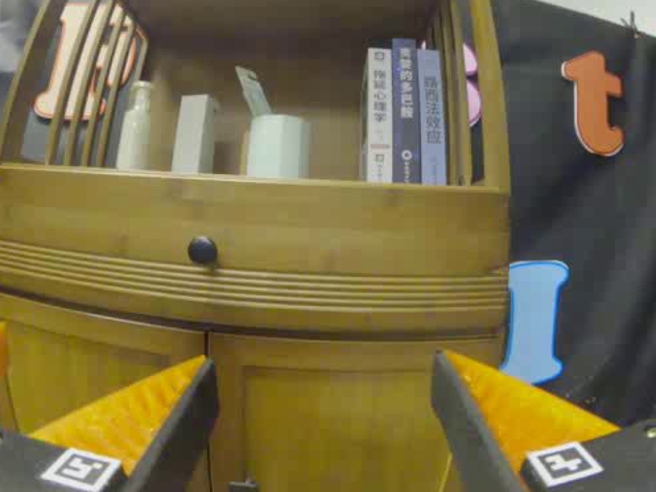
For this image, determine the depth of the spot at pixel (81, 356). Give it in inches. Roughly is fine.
15 inches
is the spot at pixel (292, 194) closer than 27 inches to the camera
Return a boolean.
true
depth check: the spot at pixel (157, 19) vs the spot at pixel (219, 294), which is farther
the spot at pixel (157, 19)
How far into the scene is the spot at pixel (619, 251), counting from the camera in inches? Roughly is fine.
33 inches
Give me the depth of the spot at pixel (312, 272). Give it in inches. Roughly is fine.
15 inches
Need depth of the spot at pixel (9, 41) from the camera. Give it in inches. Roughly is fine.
23 inches
